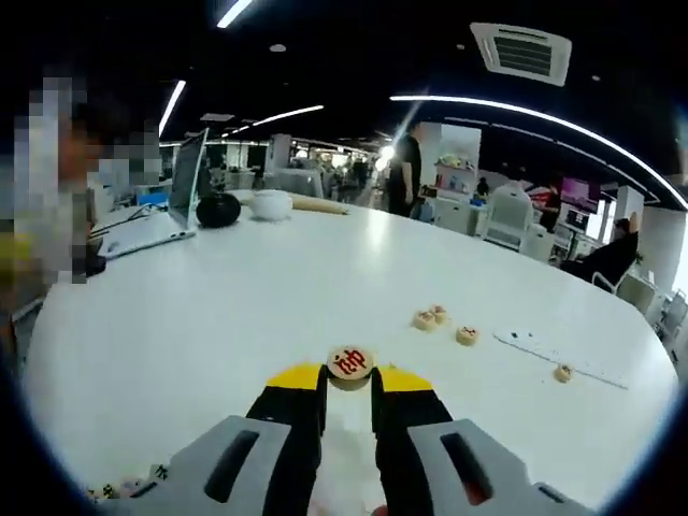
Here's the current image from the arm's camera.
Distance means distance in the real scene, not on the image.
If I drew a straight line from point (436, 159) to point (301, 242), how long would it be?
Answer:
About 4.25 meters, straight-line.
Let me know the depth of point (432, 92).
Answer:
Somewhere near 2.93 meters.
Point (368, 387) closer than point (498, 212)? True or false?
Answer:
true
Tell me the distance between the camera and point (301, 242).
Answer:
Depth: 0.51 meters.
For this image, determine the depth of point (427, 258).
Answer:
Depth: 0.50 meters.
Order point (484, 228) and point (436, 159) by distance to the camera: which is closest?
Answer:
Point (484, 228) is in front.
